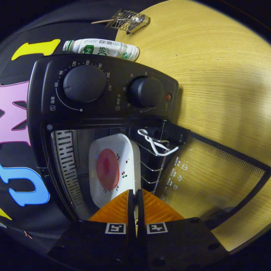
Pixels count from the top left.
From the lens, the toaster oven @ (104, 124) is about 0.115 m away.
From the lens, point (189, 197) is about 0.175 m away.
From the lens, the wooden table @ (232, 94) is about 0.112 m away.
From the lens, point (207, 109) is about 0.147 m away.
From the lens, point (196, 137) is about 0.164 m away.
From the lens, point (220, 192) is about 0.129 m away.
